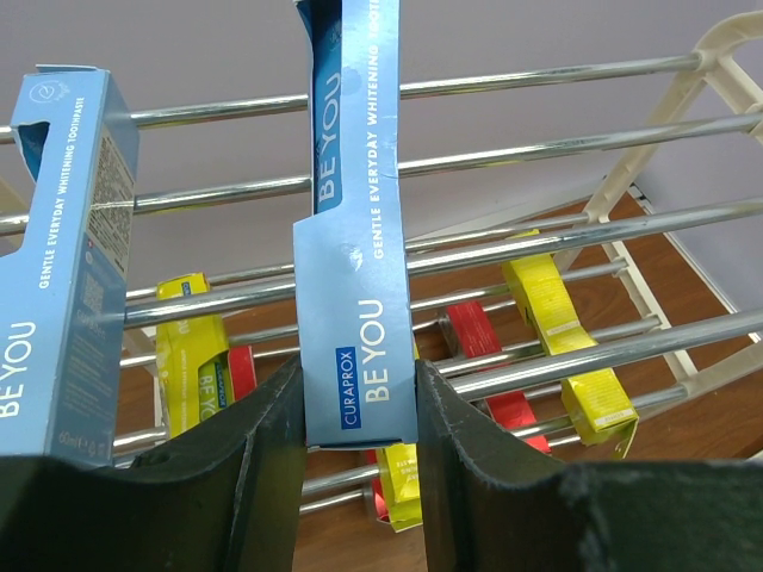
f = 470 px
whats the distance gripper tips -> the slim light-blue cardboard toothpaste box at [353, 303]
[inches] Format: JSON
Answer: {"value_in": 1.1}
